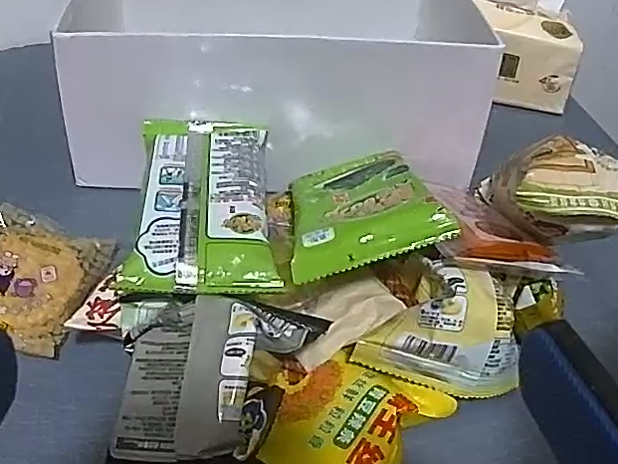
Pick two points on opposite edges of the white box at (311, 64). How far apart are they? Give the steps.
Physical size ≈ 28.0 cm
Endpoints: (56, 62), (498, 66)
Apparent size = √((498 - 56)² + (66 - 62)²) = 442 px
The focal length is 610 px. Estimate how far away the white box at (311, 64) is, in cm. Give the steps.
Depth = focal length · physical size / apparent size = 610 · 28.0 / 442 = 38.6 cm
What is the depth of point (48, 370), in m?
0.296
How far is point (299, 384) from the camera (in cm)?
28.3
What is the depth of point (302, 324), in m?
0.262
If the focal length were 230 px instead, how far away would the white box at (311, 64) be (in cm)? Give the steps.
Depth = focal length · physical size / apparent size = 230 · 28.0 / 442 = 14.6 cm
